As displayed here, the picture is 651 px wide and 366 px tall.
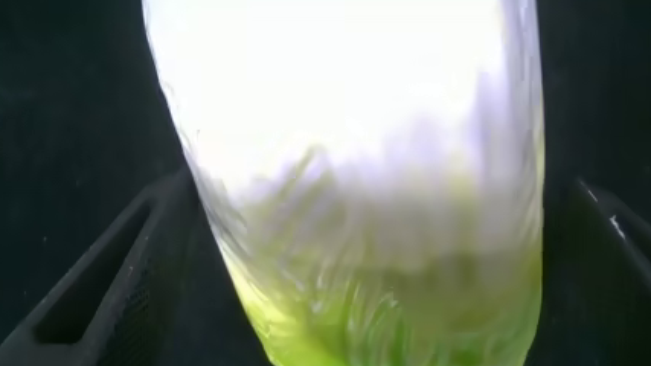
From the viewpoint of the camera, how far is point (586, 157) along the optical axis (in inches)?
6.39

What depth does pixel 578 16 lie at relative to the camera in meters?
0.14

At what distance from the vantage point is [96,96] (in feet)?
0.47

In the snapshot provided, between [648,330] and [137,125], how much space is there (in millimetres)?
137

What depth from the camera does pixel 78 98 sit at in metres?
0.14

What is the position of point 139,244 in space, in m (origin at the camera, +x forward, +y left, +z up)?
(0.095, 0.035, -0.012)

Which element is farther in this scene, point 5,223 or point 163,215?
point 5,223

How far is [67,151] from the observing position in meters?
0.15

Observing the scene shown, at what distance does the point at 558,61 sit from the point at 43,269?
179 millimetres

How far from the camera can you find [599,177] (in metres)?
0.17

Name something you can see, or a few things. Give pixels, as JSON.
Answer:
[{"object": "soft white-and-green napa cabbage", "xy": [351, 162]}]

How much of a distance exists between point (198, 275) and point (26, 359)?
0.10m

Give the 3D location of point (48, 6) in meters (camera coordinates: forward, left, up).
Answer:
(0.134, 0.072, 0.046)

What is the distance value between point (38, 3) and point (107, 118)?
1.30 inches

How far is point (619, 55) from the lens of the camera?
0.484 ft

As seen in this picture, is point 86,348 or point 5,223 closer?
point 86,348

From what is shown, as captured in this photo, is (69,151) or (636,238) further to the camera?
(69,151)

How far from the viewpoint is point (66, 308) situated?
0.273 feet
